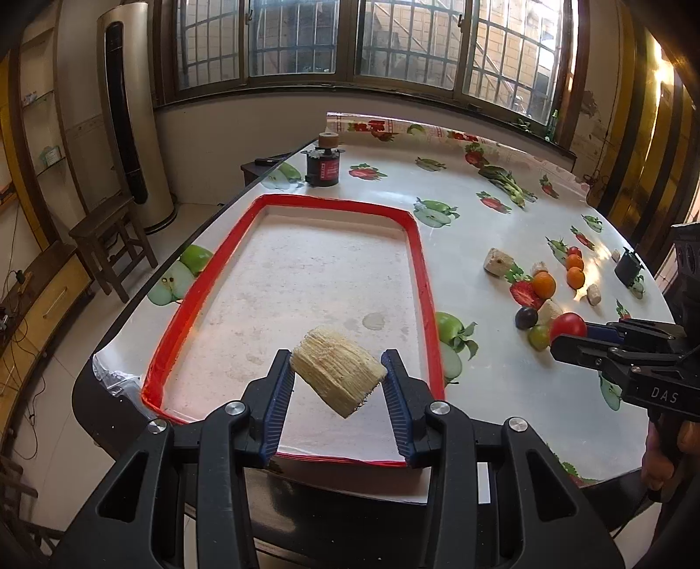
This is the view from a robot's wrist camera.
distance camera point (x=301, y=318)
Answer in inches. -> 9 in
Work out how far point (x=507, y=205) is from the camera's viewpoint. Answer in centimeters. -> 47 cm
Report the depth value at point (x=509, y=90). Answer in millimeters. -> 1028 mm
